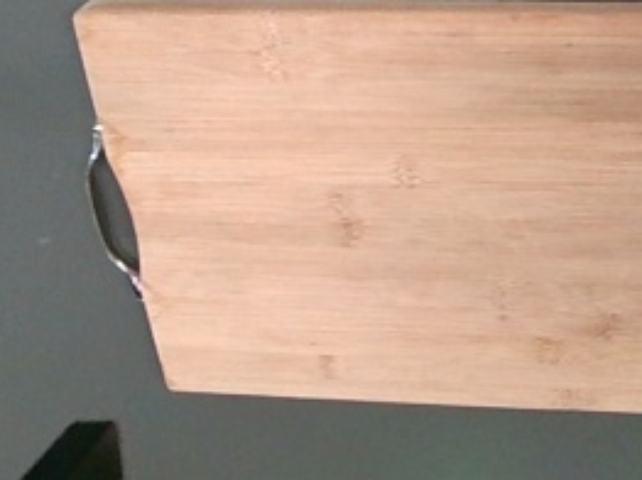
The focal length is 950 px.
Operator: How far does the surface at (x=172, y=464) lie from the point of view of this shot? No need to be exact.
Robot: About 0.64 m from the camera.
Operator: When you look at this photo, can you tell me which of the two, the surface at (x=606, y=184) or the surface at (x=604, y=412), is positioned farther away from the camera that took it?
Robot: The surface at (x=604, y=412) sits farther back.
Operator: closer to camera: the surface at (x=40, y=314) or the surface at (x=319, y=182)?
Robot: The surface at (x=319, y=182), I think.
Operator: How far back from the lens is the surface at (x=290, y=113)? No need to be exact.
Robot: Roughly 0.45 m from the viewpoint.
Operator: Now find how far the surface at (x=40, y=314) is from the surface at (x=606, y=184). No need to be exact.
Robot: About 0.33 m.
